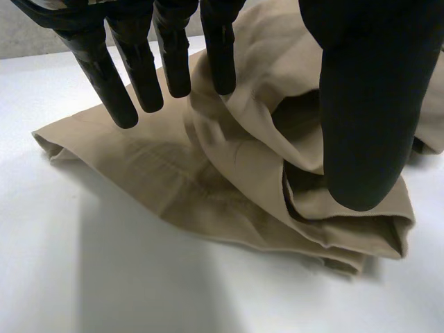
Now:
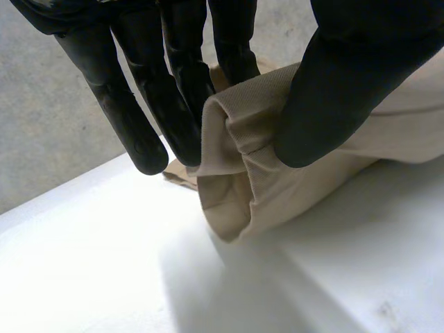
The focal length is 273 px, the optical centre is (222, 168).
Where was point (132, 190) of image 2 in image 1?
[79, 88]
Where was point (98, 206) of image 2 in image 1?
[35, 93]
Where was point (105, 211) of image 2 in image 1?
[42, 100]
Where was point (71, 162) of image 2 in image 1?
[13, 38]
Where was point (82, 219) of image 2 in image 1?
[11, 101]
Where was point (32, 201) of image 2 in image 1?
out of view
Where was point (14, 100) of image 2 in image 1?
out of view
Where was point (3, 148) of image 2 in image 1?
out of view
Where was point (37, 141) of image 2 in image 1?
out of view
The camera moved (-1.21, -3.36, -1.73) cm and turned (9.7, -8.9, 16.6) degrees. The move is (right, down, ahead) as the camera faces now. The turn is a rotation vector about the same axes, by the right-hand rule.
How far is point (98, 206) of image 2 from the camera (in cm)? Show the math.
In image 1: (35, 93)
Lens distortion: small
Corrected for the turn = (35, 93) rotated by (-9.7, 8.9, -16.6) degrees = (88, 189)
Disparity in y = 189 - 206 = -17 px
Pixels from centre = 189 - 168 = 21 px
Depth = (focal length * move down - pixels from centre * move ahead) / disparity = (273 * (-3.36) - 21 * (-1.73)) / (-17) = (-917.28 - (-36.33)) / (-17) = -880.95 / (-17) = 51.8 cm
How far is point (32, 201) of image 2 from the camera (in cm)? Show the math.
In image 1: out of view, so can't triangulate
Depth by eye ≈ 65.2 cm
